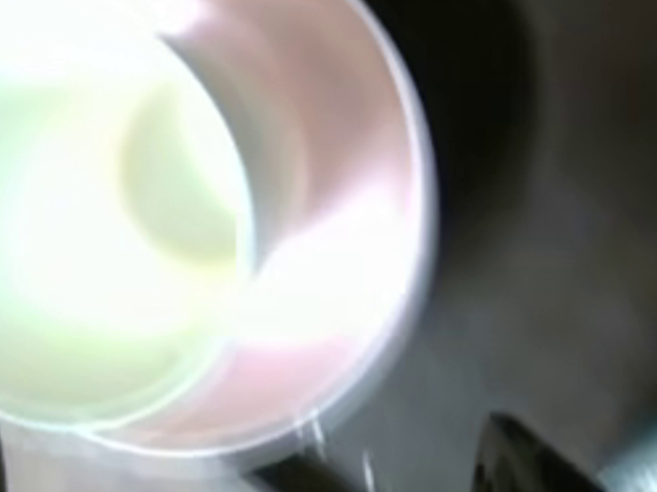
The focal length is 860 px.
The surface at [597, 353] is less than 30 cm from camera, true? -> Yes
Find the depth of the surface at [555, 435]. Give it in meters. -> About 0.219 m
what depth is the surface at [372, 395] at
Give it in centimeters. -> About 22.7 cm
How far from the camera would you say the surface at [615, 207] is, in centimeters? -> About 20.7 cm
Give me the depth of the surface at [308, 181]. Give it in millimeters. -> About 203 mm
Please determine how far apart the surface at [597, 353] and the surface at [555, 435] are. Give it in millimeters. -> About 23 mm
